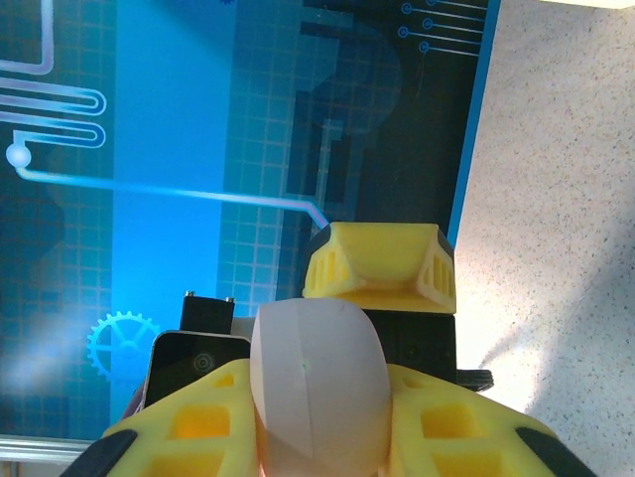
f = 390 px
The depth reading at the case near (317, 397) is six centimetres.
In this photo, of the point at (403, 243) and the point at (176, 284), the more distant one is the point at (176, 284).
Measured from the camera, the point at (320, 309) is eight centimetres away.
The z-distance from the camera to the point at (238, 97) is sixty-five centimetres.
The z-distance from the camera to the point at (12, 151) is sixty-five centimetres.
